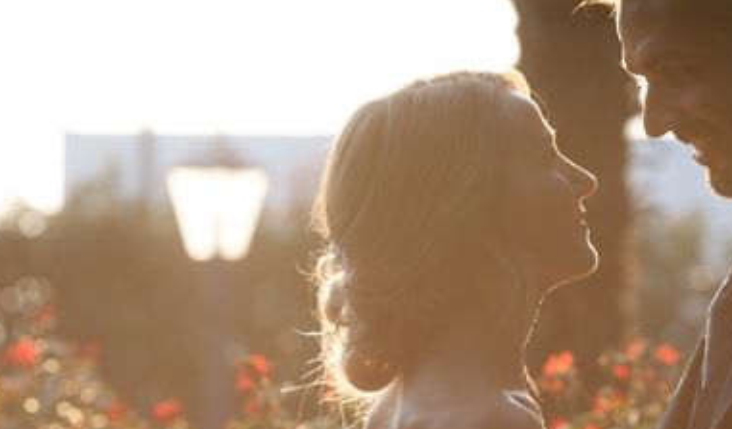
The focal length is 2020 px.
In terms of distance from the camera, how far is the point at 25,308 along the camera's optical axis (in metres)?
20.1

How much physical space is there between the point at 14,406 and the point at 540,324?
2949mm

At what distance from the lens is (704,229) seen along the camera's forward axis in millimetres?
27923

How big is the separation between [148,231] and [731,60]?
1965cm

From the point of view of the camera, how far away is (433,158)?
10.4ft

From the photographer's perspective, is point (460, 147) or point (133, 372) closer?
point (460, 147)

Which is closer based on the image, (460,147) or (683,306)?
(460,147)

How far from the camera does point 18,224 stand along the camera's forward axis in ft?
74.1

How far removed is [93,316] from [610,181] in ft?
47.8

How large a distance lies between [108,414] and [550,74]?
11.4ft

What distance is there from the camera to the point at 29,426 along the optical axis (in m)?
9.51

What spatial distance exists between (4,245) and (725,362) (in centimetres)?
1974

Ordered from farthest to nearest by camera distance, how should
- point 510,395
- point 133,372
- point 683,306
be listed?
point 683,306
point 133,372
point 510,395

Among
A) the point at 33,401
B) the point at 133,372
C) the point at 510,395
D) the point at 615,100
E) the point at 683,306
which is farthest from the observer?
the point at 683,306

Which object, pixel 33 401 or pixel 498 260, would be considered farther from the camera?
pixel 33 401

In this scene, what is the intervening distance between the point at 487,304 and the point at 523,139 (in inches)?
10.6

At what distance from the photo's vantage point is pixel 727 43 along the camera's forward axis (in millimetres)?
3164

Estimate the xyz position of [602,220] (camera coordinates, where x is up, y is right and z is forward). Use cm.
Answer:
(-2, 97, 826)

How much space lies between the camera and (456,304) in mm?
3212

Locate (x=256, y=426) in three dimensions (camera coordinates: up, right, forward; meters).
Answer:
(-0.86, -0.45, 8.18)

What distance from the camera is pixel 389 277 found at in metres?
3.20

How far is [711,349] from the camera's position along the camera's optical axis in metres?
3.30

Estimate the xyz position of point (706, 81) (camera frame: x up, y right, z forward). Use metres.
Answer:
(0.21, 0.54, 3.20)
